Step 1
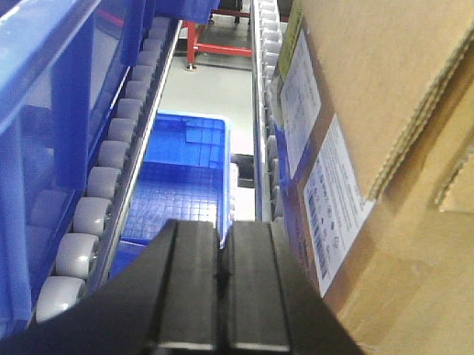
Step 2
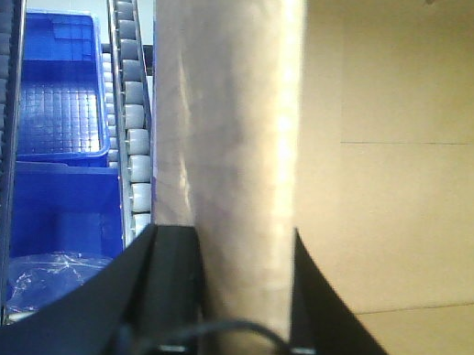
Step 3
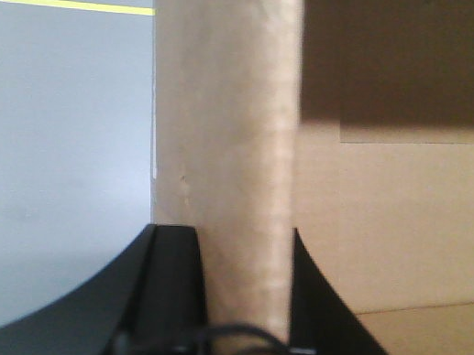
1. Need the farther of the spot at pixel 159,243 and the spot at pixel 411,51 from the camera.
The spot at pixel 411,51, by depth.
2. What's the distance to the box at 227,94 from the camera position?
About 3.4 inches from the camera.
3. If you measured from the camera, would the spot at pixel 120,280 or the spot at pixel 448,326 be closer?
The spot at pixel 120,280 sits closer.
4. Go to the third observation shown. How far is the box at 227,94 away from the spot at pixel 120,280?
About 1.6 inches.
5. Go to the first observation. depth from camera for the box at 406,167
I'd say 6.0 inches.
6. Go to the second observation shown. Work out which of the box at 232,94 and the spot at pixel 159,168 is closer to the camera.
The closer one is the box at 232,94.
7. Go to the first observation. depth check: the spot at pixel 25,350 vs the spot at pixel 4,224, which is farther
The spot at pixel 4,224 sits farther back.
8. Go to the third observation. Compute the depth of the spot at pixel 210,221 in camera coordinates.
Estimated at 3.8 inches.
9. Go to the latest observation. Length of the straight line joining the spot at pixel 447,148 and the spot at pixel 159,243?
Roughly 12.6 inches in a straight line.
